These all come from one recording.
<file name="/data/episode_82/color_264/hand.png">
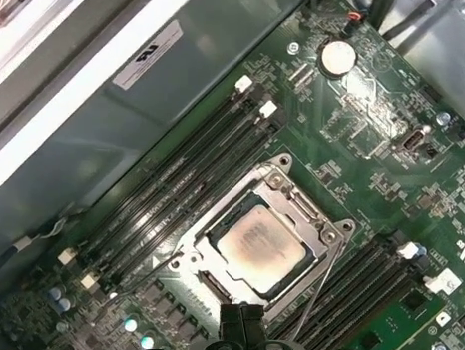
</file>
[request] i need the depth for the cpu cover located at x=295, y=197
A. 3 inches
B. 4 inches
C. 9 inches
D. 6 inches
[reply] C
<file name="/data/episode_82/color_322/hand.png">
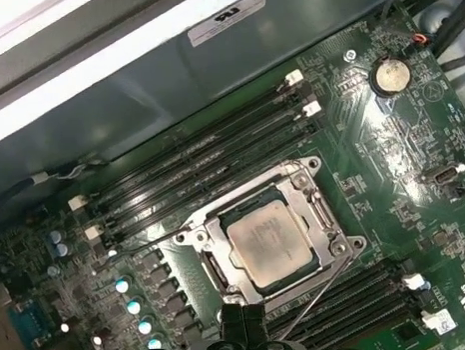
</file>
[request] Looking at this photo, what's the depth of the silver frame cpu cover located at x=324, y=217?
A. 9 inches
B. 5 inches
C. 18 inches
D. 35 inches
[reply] A
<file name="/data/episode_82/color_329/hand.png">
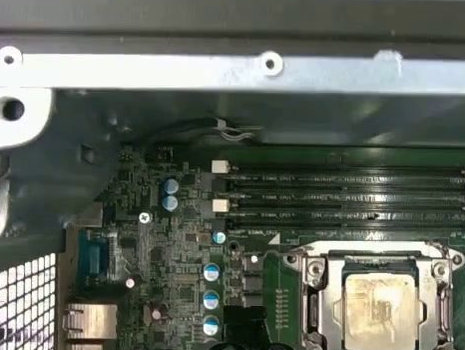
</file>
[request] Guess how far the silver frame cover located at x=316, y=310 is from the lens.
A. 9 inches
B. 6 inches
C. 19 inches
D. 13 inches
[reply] A
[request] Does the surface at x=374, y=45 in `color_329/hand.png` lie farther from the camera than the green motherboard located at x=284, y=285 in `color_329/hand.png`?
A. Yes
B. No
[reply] B
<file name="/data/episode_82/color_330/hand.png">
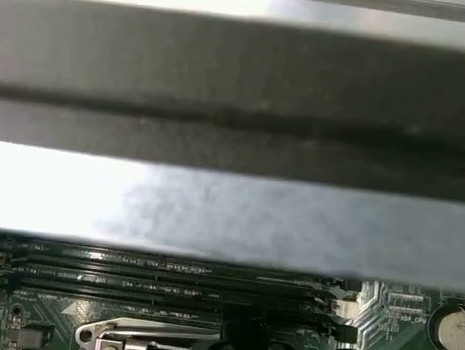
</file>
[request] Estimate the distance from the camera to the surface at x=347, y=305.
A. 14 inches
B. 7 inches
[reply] B
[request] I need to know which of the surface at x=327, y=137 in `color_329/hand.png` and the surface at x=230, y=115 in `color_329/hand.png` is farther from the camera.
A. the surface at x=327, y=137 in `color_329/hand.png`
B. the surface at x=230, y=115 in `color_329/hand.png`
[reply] A
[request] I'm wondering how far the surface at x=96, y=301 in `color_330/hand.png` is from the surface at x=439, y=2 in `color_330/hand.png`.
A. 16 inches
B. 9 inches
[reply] B
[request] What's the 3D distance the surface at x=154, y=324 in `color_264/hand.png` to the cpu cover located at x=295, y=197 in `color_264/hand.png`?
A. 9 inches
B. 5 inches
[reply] B
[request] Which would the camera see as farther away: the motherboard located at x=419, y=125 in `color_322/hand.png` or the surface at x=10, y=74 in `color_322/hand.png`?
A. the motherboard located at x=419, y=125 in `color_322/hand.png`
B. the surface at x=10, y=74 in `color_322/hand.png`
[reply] A
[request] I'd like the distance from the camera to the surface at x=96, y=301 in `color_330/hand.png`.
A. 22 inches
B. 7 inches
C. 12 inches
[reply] B
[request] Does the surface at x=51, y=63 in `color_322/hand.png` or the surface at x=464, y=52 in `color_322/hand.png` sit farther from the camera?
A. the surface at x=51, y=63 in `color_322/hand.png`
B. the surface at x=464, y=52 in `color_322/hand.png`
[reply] B
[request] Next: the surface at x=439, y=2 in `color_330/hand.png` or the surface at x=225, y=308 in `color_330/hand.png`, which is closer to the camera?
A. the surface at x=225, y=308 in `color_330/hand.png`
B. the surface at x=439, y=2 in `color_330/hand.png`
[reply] A
